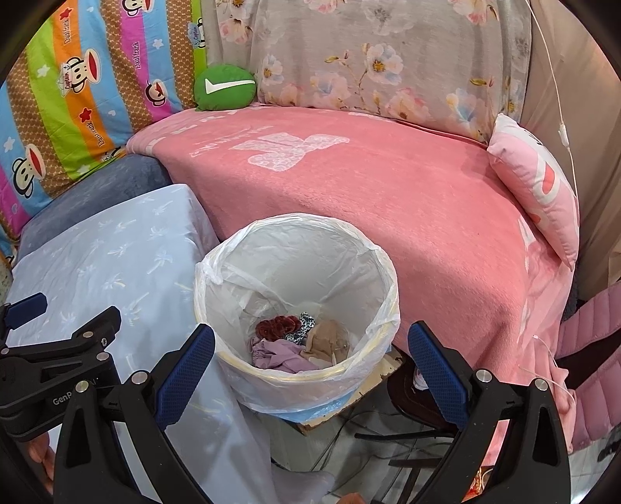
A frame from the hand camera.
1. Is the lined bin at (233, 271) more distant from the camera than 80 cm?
No.
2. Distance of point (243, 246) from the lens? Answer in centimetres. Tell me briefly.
From the viewpoint of this photo, point (243, 246) is 34.2 cm away.
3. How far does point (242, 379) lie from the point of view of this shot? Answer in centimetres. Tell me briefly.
The distance between the lens and point (242, 379) is 21.3 cm.
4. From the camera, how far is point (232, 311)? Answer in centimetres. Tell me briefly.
The z-distance from the camera to point (232, 311) is 34.5 cm.
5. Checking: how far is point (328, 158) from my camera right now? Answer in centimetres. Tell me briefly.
From the lens, point (328, 158) is about 47.9 cm away.
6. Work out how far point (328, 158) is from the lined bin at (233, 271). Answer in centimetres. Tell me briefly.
From point (328, 158) to the lined bin at (233, 271) it is 31.2 cm.
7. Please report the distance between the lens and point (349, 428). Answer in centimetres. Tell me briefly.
The distance from the camera to point (349, 428) is 73.9 cm.
